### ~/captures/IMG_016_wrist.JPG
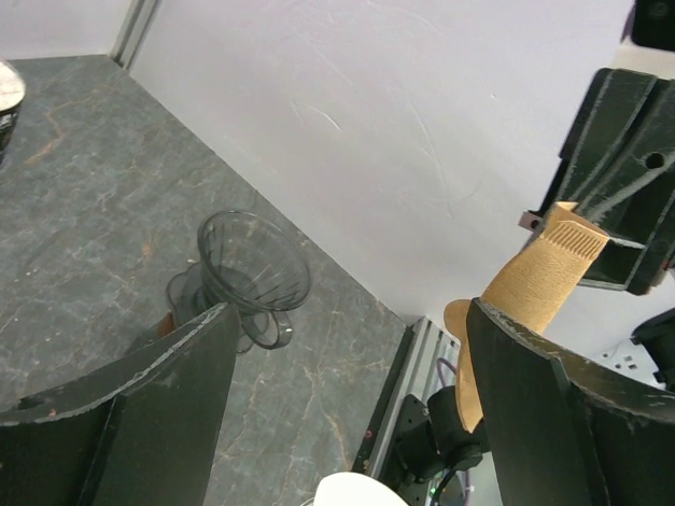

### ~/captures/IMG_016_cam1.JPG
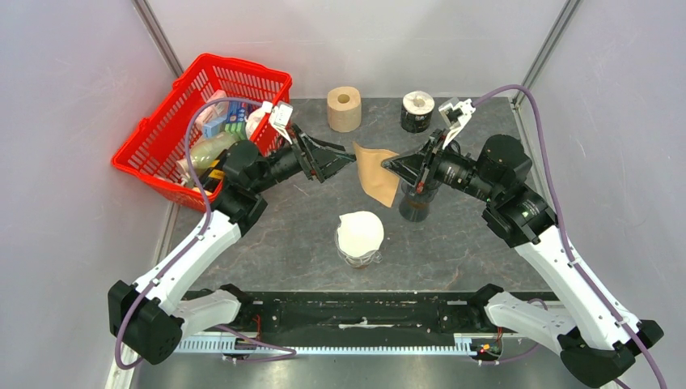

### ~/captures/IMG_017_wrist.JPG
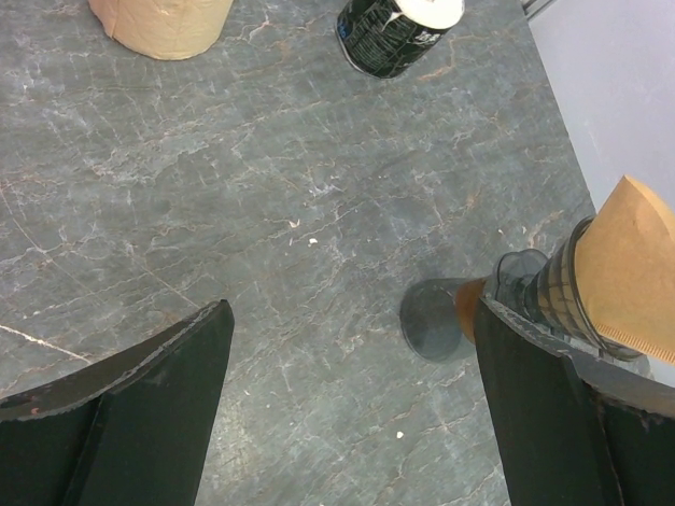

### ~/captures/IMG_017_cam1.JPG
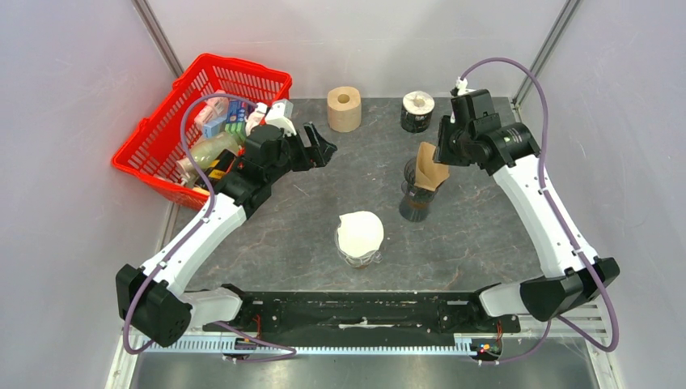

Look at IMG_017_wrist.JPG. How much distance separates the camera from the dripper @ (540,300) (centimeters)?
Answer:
34.2 centimetres
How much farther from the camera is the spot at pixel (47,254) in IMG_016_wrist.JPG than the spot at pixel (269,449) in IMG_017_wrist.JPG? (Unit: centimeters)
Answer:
12.4 centimetres
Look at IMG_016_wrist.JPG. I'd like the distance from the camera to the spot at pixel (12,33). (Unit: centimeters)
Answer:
64.4 centimetres
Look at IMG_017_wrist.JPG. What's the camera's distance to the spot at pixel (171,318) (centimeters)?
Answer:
37.3 centimetres
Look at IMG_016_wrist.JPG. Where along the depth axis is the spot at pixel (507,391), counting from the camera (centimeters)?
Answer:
10.8 centimetres
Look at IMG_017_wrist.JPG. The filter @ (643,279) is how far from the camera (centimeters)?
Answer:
28.1 centimetres
